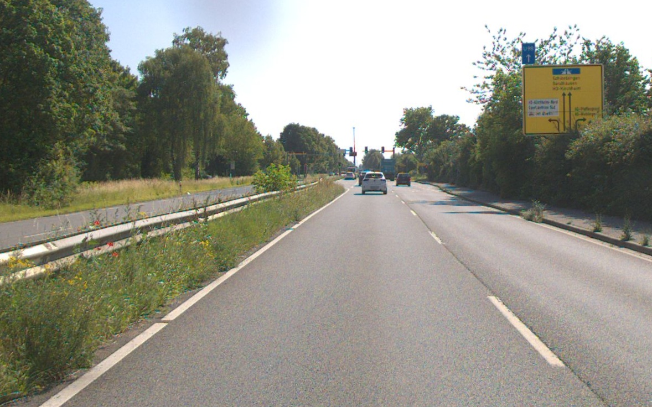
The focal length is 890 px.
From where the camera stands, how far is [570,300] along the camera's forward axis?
10.8 metres

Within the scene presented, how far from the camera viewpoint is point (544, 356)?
7.59 m

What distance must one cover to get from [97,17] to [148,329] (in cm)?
4507

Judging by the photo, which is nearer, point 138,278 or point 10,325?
point 10,325

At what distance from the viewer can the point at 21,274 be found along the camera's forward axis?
7.92 meters

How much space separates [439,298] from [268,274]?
11.1ft

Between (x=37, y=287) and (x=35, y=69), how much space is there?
38039 mm

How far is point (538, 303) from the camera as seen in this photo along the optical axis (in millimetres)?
10442

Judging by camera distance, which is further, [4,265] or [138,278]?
[138,278]

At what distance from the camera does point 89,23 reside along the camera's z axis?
4972cm

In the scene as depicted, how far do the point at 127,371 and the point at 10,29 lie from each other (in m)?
44.9

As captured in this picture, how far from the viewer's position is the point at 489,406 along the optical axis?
588cm

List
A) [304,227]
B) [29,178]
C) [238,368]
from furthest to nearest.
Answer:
[29,178]
[304,227]
[238,368]

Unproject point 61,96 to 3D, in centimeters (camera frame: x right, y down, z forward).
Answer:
(-1278, -498, 4425)

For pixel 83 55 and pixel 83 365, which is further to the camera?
pixel 83 55

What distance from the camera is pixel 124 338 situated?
8.32 m

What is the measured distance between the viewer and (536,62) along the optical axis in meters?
48.8

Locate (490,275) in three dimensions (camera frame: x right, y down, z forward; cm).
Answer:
(246, 103, 1324)

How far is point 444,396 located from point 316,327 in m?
3.03

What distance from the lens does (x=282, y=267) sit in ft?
46.8

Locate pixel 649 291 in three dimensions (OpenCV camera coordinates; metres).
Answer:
(4.30, 1.12, 11.68)

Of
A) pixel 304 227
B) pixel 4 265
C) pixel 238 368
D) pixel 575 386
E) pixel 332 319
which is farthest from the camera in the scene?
pixel 304 227

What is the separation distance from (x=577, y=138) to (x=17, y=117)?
27228mm
